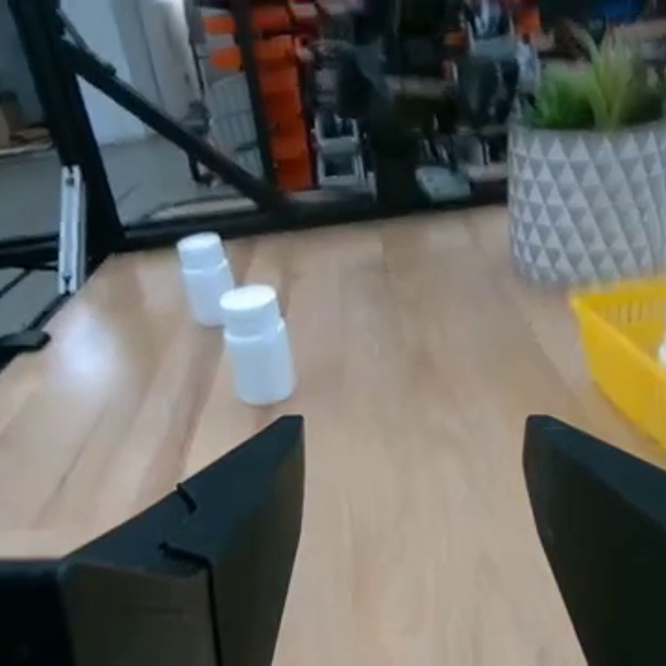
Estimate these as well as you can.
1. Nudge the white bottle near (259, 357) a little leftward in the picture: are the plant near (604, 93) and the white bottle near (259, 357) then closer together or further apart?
further apart
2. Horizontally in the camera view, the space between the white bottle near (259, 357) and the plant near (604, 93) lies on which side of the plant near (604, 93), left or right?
left
